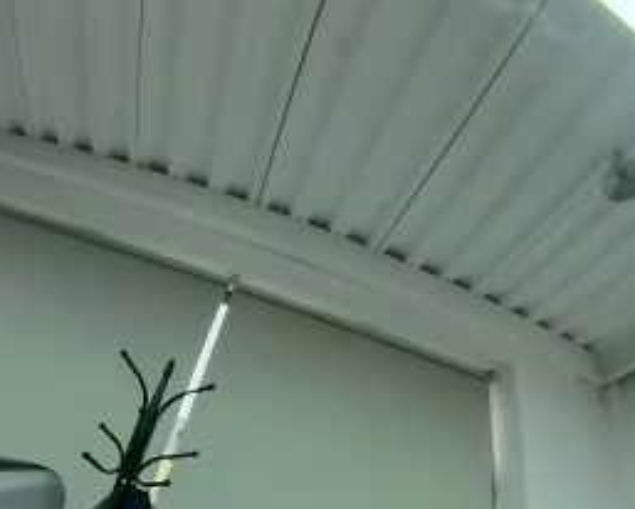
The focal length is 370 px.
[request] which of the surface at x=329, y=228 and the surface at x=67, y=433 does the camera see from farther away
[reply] I'd go with the surface at x=329, y=228.
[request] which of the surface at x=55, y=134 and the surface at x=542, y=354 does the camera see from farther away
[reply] I'd go with the surface at x=542, y=354.
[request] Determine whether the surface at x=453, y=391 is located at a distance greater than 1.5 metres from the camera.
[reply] Yes
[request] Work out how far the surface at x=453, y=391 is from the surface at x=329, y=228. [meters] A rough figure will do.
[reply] Just about 1.2 metres.
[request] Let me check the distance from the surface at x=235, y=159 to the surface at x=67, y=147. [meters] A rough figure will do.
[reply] That's roughly 1.0 metres.
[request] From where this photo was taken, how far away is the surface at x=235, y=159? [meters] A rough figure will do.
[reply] Roughly 1.9 metres.
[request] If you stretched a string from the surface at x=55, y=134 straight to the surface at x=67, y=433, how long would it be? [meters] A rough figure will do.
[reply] Roughly 1.7 metres in a straight line.
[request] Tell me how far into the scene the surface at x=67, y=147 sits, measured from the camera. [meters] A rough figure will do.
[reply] 1.9 metres from the camera.
